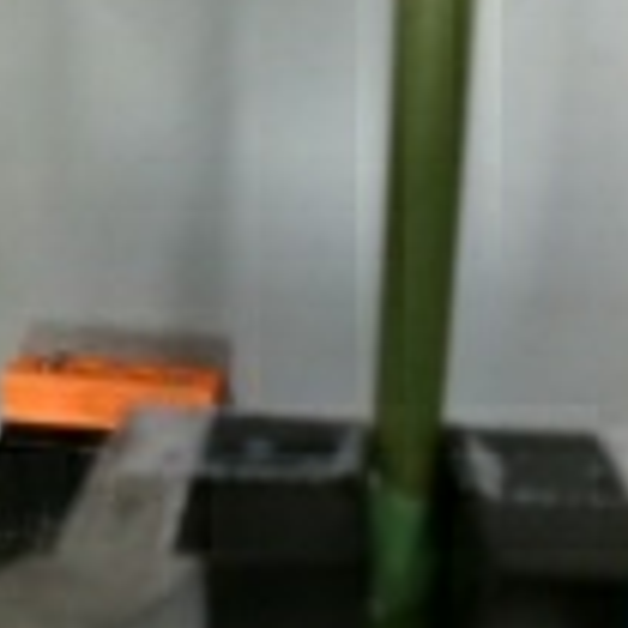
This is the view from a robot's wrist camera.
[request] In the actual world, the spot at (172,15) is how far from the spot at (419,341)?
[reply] about 179 millimeters
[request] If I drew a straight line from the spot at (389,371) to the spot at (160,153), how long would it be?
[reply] about 178 millimeters
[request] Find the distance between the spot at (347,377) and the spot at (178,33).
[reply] about 99 millimeters
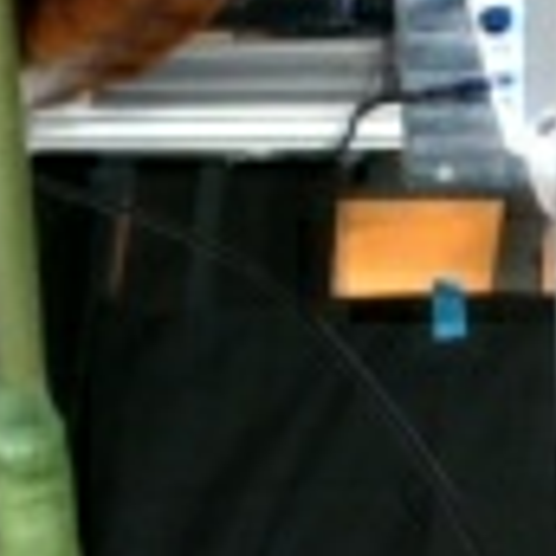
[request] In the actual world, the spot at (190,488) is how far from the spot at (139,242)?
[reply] about 951 millimeters
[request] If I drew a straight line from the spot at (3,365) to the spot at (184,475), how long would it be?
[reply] about 1090 millimeters
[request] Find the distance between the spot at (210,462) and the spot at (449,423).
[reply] about 286 millimeters
